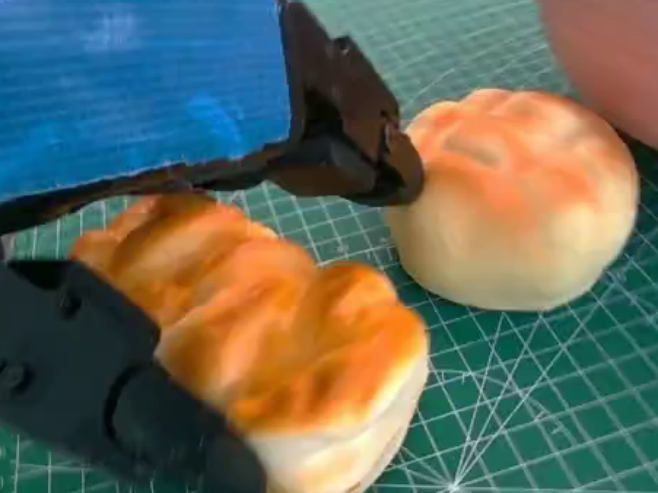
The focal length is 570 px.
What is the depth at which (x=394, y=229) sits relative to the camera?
18.9 centimetres

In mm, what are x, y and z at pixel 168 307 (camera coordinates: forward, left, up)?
(125, 36, -14)

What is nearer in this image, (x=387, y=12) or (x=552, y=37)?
(x=552, y=37)

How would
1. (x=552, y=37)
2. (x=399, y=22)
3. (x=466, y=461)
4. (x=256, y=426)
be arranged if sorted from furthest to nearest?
1. (x=399, y=22)
2. (x=552, y=37)
3. (x=466, y=461)
4. (x=256, y=426)

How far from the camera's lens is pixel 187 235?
0.131 metres

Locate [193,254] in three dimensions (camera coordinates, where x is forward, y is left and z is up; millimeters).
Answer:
(131, 31, -2)

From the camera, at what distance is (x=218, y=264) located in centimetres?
13.1

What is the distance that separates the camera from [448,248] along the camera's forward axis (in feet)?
0.565

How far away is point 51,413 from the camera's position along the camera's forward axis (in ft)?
0.248

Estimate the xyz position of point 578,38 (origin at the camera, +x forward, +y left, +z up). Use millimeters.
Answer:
(189, -79, 66)

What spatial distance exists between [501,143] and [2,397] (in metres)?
0.143

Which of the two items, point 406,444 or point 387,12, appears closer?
point 406,444

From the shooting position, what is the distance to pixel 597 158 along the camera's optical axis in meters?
0.169

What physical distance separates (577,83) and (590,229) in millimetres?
74

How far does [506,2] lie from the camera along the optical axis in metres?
0.331

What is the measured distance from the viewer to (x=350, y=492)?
13.2 centimetres

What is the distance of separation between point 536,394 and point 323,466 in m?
0.074

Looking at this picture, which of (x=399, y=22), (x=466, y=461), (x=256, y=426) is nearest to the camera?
(x=256, y=426)

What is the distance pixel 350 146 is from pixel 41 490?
0.417 ft

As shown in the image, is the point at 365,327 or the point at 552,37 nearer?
the point at 365,327

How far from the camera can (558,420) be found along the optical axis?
15.9 cm

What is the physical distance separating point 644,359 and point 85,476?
16.4 centimetres

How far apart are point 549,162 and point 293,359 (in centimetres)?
9.3
